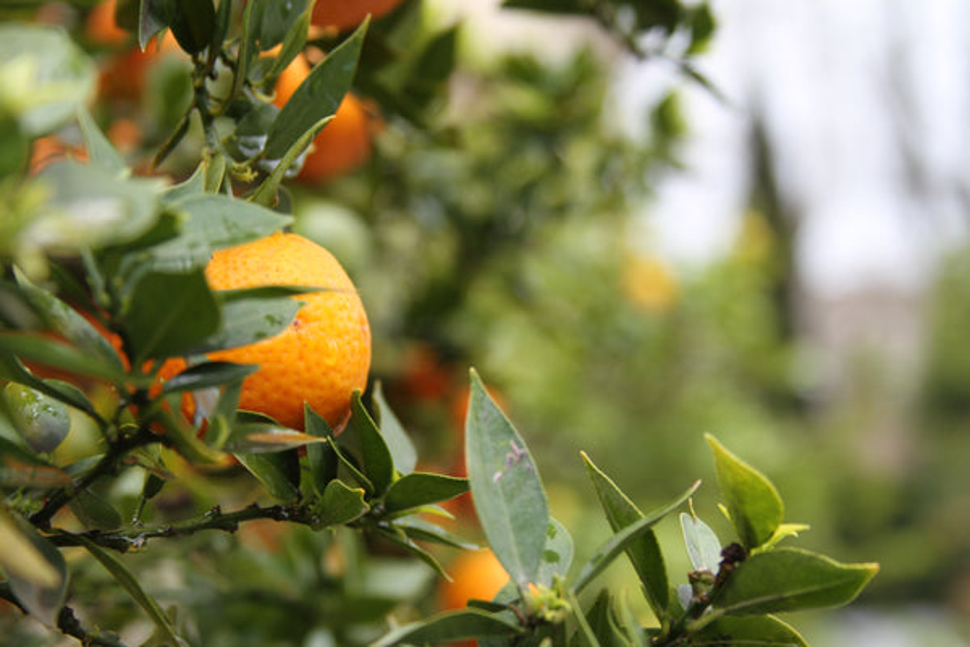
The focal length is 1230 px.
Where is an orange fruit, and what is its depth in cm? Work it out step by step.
Pixel: (307, 338)
Edge pixels: (269, 236), (335, 431)
Size in the image = sqrt((335 - 269)**2 + (431 - 236)**2) = 206 px
Physical size ~ 6.2 cm
Distance from the camera = focal length * physical size / size in the image = 1230 * 6.2 / 206 = 37.0 cm
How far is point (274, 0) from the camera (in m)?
0.372
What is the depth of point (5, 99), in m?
0.256
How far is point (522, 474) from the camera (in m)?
0.350
